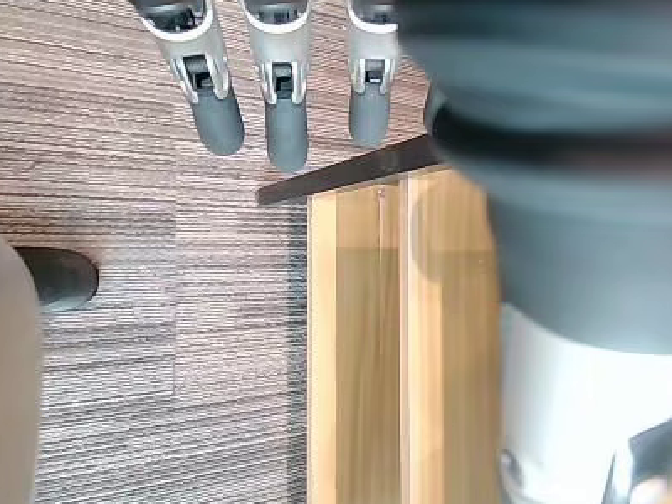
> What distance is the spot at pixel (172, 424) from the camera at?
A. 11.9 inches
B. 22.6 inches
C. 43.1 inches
B.
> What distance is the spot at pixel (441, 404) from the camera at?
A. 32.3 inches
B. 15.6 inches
B.
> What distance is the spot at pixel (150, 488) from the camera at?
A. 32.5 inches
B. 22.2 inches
B.
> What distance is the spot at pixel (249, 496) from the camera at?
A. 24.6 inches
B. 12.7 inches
A.
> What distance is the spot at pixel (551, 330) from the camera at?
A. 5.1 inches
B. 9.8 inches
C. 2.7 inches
C.
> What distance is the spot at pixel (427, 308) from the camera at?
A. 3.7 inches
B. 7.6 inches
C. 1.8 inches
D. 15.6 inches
D.
